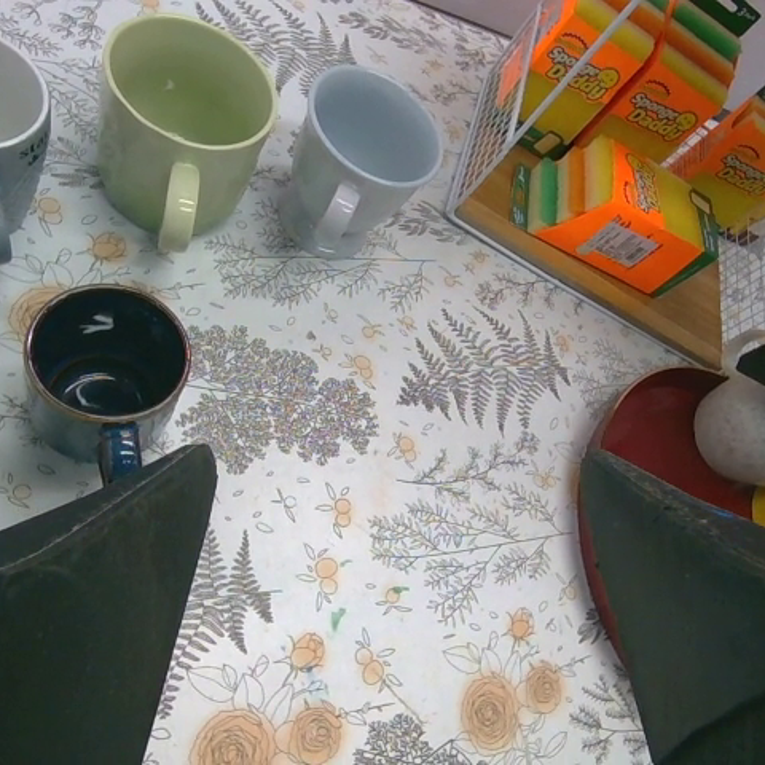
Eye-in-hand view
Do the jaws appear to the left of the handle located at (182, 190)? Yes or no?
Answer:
No.
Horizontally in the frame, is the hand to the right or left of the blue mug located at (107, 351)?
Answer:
right
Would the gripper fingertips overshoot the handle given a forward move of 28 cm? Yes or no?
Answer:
Yes.
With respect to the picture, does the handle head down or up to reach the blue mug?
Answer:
down
